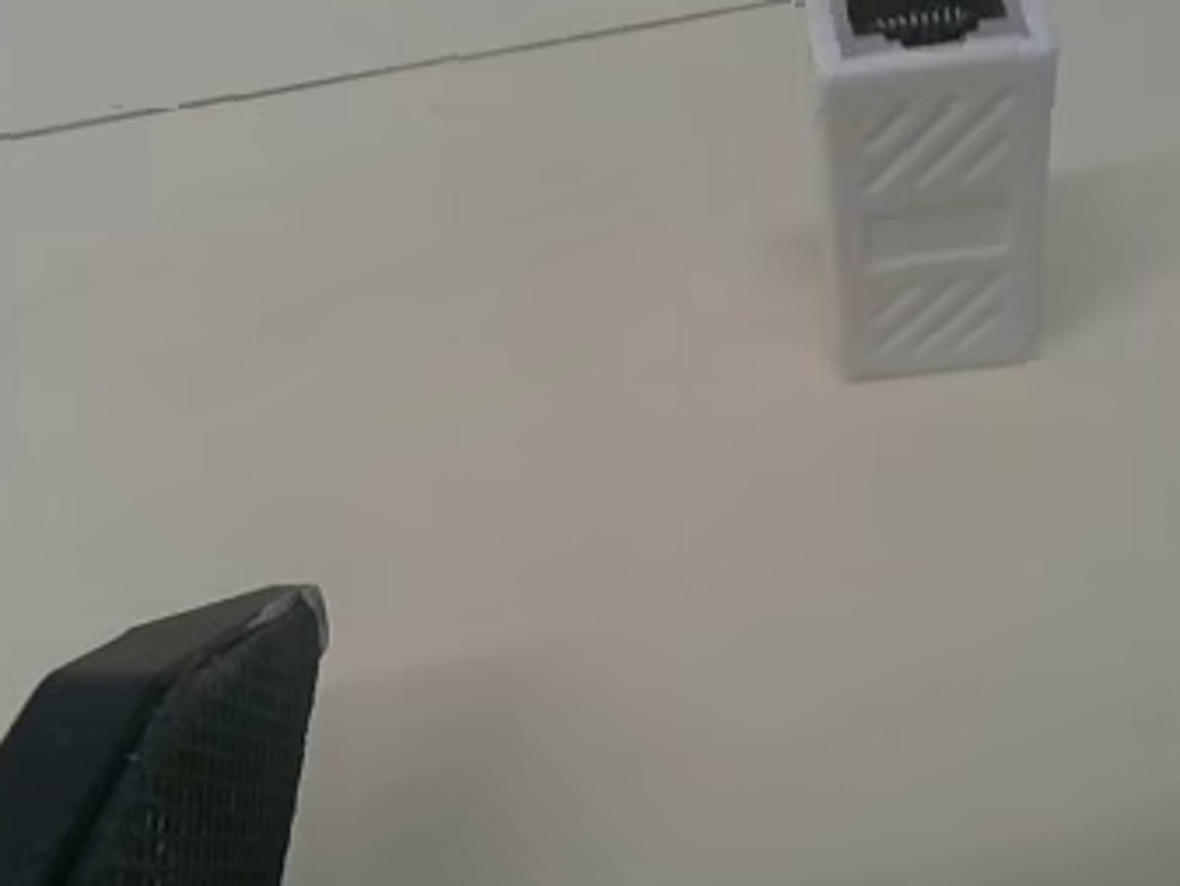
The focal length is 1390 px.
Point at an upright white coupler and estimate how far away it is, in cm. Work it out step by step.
Location: (929, 169)
Edges: (828, 177), (1047, 155)
Size in pixels = √((1047 − 828)² + (177 − 155)²) = 220 px
True size ≈ 1.8 cm
Distance from the camera = focal length × true size / size in pixels = 1390 × 1.8 / 220 = 11.4 cm
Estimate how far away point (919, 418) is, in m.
0.124
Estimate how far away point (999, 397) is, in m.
0.125
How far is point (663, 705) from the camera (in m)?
0.105
